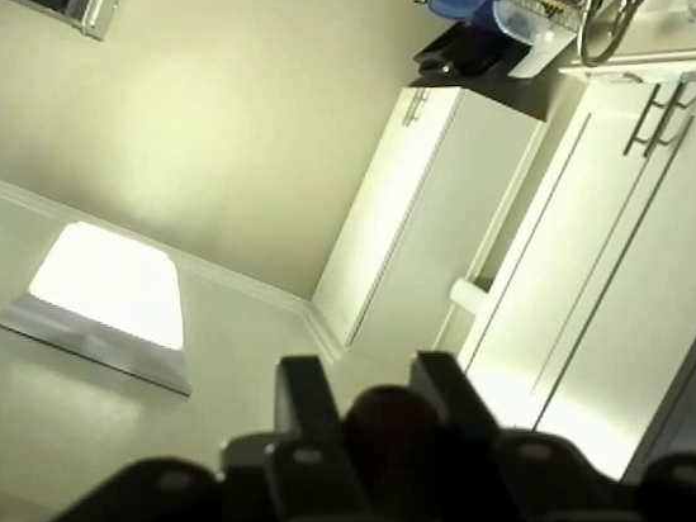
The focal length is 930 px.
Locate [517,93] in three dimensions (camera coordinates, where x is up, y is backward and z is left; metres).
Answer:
(0.594, -3.518, -0.590)

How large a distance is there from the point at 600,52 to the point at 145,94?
1.77 metres

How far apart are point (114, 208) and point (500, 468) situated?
12.774 ft

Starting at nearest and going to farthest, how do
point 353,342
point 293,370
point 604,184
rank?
point 293,370 → point 604,184 → point 353,342

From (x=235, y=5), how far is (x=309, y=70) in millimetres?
407

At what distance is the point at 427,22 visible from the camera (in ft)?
13.38

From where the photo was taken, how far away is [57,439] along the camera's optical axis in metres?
1.66

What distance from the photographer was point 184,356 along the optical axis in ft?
8.28

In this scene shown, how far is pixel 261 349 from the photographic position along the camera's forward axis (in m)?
3.04

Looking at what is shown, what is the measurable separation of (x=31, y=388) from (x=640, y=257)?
1.25 metres

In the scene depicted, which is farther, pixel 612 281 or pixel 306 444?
pixel 612 281

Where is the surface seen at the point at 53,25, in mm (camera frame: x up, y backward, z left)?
(961, -3742, 1200)

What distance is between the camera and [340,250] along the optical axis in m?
4.01

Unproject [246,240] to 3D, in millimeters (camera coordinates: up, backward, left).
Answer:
(90, -4026, 444)

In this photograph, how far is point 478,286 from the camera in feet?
10.96

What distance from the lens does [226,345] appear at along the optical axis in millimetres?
2916

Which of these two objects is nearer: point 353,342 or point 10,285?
point 10,285

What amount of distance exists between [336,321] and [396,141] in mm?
794

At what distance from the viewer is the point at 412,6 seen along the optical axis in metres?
4.06

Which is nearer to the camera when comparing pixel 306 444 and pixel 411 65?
pixel 306 444

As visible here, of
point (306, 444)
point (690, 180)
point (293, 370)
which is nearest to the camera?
point (306, 444)

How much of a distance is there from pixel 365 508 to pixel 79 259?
2.91 m

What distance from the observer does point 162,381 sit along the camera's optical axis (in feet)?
7.42
